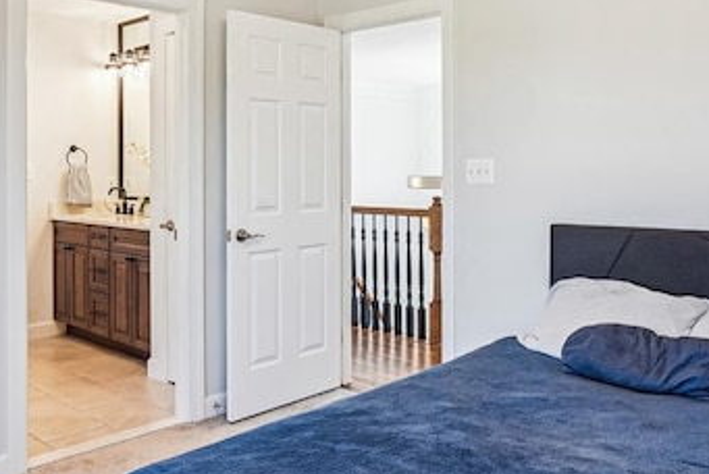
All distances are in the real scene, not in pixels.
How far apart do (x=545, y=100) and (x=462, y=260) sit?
0.88 metres

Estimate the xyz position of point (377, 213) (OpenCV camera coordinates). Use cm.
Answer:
(19, -21, 582)

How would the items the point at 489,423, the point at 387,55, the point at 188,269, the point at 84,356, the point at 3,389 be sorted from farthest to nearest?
the point at 387,55, the point at 84,356, the point at 188,269, the point at 3,389, the point at 489,423

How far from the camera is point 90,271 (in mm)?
5252

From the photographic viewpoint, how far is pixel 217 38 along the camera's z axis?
3637 mm

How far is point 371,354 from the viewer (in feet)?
16.6

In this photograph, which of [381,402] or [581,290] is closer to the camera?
[381,402]

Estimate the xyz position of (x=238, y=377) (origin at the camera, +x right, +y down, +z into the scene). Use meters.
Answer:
(-0.57, 0.69, 3.66)

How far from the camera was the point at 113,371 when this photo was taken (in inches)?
185

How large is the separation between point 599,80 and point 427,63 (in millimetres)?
5319

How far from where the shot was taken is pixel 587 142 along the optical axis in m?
3.02

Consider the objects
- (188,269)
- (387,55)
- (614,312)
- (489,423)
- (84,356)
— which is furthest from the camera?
(387,55)

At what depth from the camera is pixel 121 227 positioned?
4.87m

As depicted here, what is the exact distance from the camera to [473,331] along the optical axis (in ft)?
11.4

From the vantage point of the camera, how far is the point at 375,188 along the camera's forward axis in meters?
9.53

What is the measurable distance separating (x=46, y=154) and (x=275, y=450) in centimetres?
461

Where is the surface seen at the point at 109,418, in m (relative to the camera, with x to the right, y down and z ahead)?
(-1.25, 0.92, 3.81)

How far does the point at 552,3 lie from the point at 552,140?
62 centimetres

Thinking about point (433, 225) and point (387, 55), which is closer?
point (433, 225)

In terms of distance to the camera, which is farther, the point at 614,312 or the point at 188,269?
the point at 188,269

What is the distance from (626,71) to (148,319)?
10.8ft

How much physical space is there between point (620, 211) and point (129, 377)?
10.3ft

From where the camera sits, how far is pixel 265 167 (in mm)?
3706
